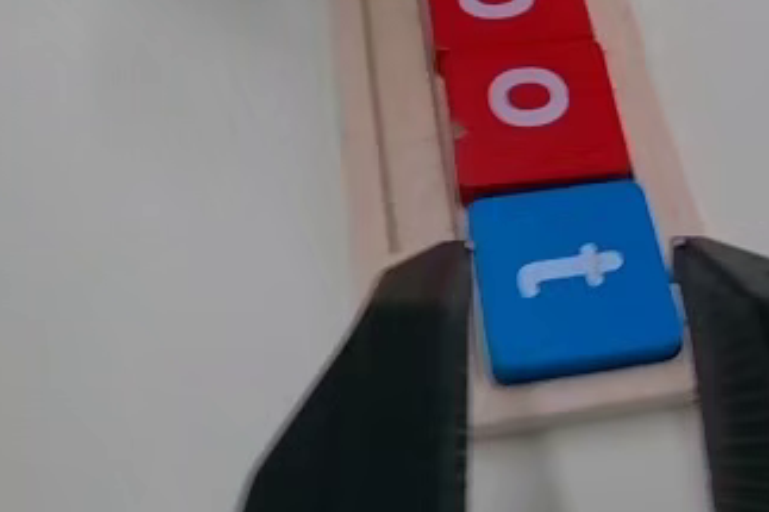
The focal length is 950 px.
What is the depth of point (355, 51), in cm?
19.2
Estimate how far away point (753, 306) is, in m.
0.08
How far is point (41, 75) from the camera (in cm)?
19.3
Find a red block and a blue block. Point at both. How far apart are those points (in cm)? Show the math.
Red block: at (532, 110), depth ≈ 17.7 cm
Blue block: at (574, 289), depth ≈ 15.9 cm
Offset in the image plane ≈ 3.2 cm
Depth offset = 17.7 − 15.9 = 1.8 cm
Straight-line distance = √(offset in the image plane² + depth offset²) = √(3.2² + 1.8²) = 3.7 cm
